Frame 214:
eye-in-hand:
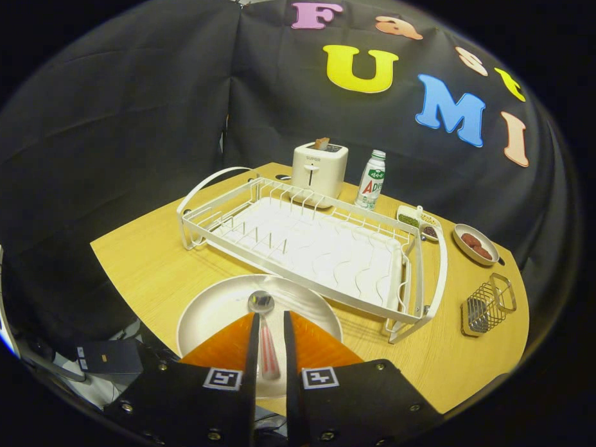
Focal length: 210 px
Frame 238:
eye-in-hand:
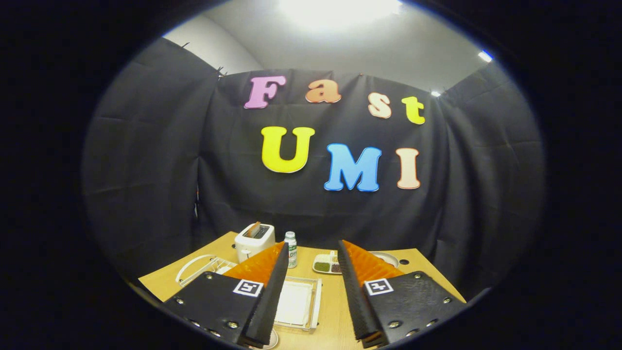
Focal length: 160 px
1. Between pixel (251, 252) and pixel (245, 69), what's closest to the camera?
Pixel (251, 252).
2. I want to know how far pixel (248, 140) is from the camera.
~90.2 centimetres.
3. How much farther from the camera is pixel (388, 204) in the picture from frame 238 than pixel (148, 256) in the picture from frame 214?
57.4 centimetres.
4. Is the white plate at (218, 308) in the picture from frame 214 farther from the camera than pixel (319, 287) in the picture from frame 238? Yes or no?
No.
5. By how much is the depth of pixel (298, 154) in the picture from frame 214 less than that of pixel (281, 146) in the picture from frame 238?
41.0 centimetres.
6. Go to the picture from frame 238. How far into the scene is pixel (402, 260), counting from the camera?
~59.8 centimetres.
